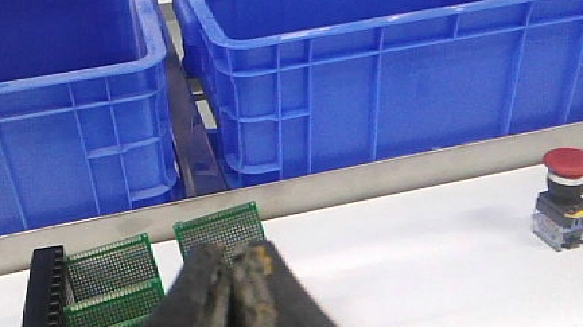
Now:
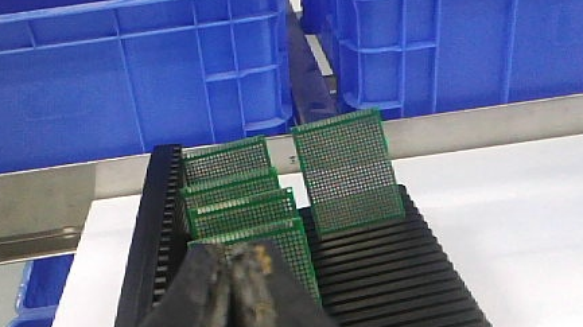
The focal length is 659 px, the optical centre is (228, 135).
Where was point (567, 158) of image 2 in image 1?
[428, 213]
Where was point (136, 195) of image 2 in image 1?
[20, 275]
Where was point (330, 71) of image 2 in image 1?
[213, 123]
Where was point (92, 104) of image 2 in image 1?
out of view
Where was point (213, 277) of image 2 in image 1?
on the gripper
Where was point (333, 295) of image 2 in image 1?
out of view
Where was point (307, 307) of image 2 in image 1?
on the gripper
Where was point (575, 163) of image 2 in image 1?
[435, 219]
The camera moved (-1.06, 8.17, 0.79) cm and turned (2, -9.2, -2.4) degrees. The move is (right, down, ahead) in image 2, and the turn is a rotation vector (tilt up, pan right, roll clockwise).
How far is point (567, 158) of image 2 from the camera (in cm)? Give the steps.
Match in image 1: (428, 213)
Lens distortion: small
With the camera's turn undone = (428, 213) rotated by (-2, 9.2, 2.4) degrees = (548, 254)
Disparity in y = 254 - 158 = 96 px
Pixels from centre = 254 - 135 = 119 px
Depth = (focal length * move down - pixels from centre * move ahead) / disparity = (659 * 8.17 - 119 * 0.79) / 96 = (5384.03 - 94.01) / 96 = 5290.02 / 96 = 55.1 cm
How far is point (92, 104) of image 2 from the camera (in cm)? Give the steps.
Match in image 1: out of view, so can't triangulate
Depth by eye ~ 57.1 cm
